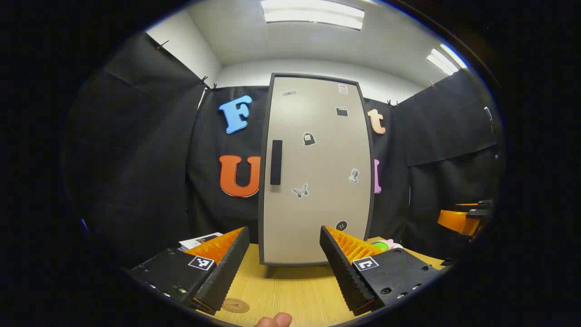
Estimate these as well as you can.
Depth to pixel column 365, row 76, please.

4 ft

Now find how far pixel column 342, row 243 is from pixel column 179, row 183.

3 ft

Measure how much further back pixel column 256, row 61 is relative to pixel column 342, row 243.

4 ft

